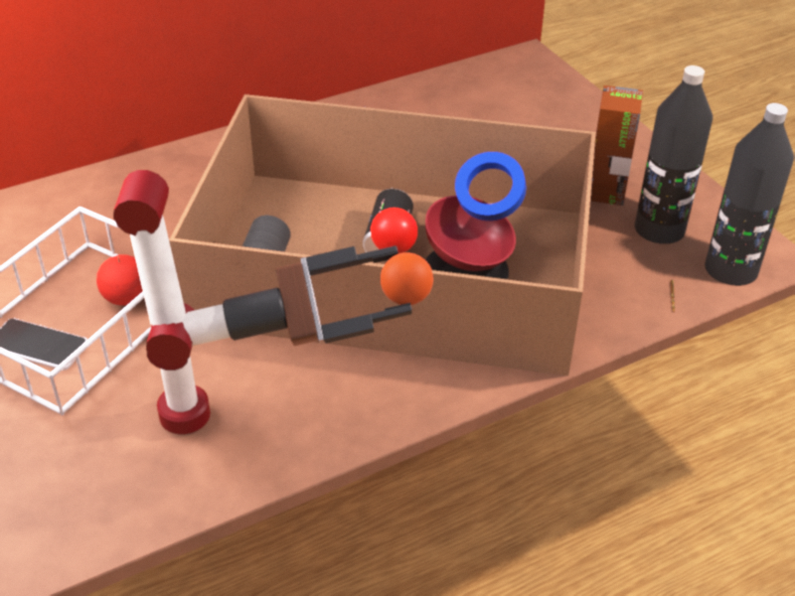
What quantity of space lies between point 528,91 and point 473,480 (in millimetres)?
806

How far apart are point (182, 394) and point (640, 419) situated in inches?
48.53

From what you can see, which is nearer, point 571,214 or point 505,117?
point 571,214

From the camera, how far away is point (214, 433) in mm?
1563

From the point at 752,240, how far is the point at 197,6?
102.6 cm

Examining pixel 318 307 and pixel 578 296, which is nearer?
pixel 578 296

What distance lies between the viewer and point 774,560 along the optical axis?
2160mm

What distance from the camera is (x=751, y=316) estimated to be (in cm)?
267.2

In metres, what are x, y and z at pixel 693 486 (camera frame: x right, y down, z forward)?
(0.613, 0.391, 2.292)

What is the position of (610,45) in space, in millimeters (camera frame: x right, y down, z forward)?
(698, -828, 3618)

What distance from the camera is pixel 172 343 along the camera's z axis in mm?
1352

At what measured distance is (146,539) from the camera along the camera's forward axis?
143.0 cm

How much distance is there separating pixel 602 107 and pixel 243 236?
64.0 cm

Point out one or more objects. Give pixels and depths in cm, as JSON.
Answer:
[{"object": "phone", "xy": [39, 343], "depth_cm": 168.0}]

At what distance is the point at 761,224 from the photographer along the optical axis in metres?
1.72

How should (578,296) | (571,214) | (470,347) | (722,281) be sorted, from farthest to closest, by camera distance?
(571,214) > (722,281) > (470,347) > (578,296)

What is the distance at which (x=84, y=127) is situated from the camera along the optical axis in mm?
1981

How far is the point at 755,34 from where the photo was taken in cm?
368.0
